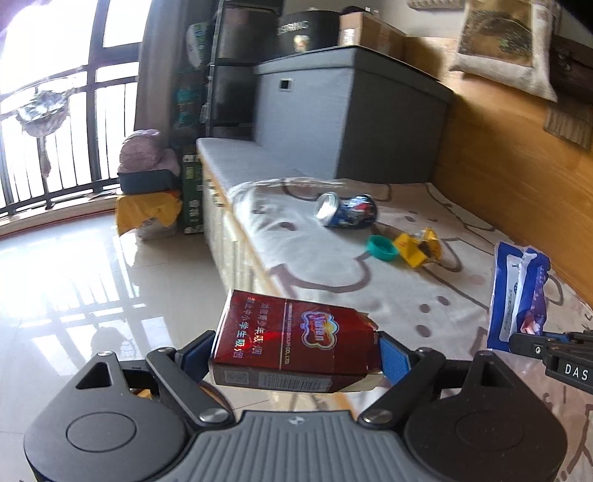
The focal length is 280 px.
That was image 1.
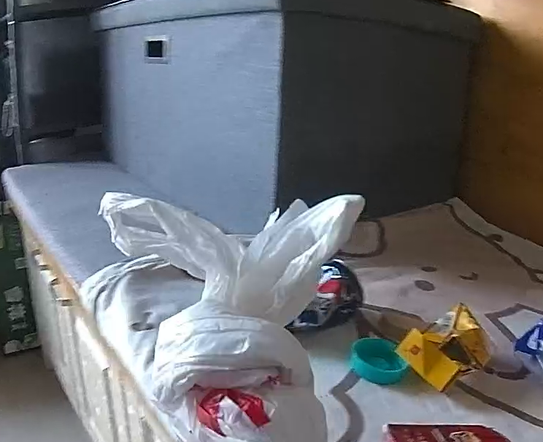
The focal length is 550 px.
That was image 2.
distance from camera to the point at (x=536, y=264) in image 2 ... 27 inches
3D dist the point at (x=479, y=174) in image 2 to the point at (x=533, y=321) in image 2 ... 13 inches
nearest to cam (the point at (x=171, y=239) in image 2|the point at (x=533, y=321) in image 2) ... the point at (x=171, y=239) in image 2
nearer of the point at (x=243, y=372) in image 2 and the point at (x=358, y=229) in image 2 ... the point at (x=243, y=372) in image 2
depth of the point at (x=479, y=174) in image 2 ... 32 inches
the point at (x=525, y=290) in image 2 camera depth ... 25 inches
